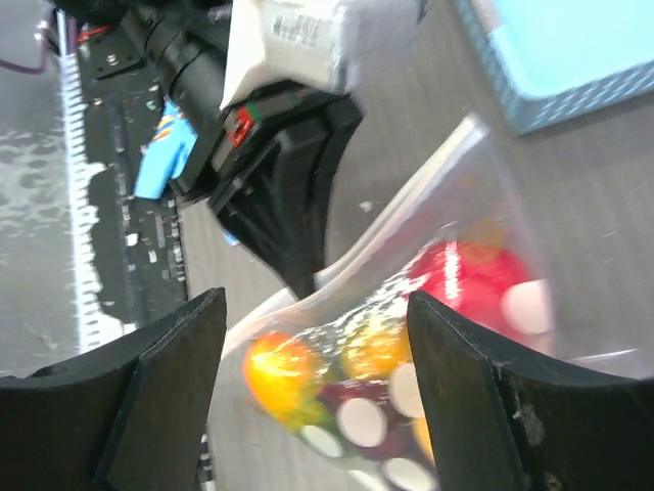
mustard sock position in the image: Not in the image.
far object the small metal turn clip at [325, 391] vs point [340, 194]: No small metal turn clip visible.
the bag at [472, 284] z-depth: 9 inches.
